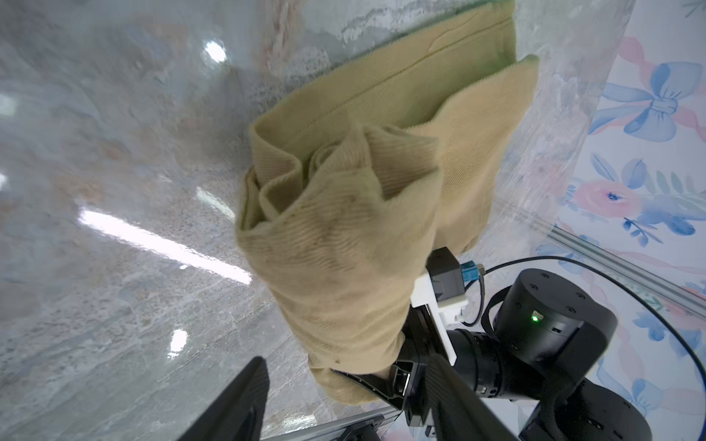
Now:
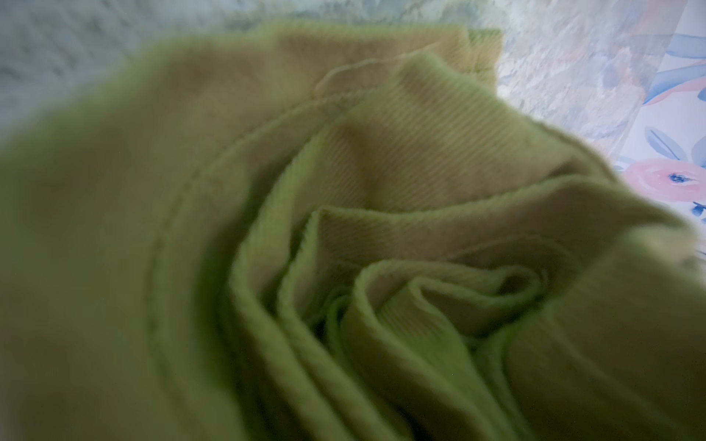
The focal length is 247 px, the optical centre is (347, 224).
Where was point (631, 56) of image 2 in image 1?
[578, 86]
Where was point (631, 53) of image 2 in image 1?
[578, 83]
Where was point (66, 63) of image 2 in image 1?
out of view
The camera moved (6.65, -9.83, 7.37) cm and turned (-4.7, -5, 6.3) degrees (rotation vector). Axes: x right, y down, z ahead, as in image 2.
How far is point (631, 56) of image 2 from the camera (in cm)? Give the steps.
Match in image 1: (578, 86)
Lens distortion: small, but non-square pixels can throw off triangulation
Depth by eye ≈ 21.0 cm
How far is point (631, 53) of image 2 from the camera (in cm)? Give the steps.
Match in image 1: (578, 83)
Lens distortion: small, but non-square pixels can throw off triangulation
Depth by eye ≈ 20.7 cm
